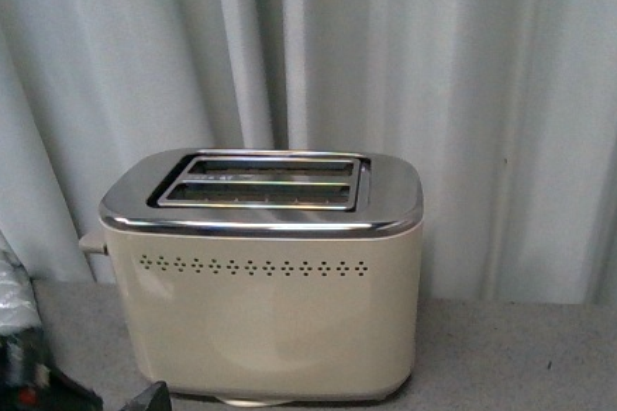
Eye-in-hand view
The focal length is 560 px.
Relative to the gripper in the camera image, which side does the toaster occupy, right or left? left
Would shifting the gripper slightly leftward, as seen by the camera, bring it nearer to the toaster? yes
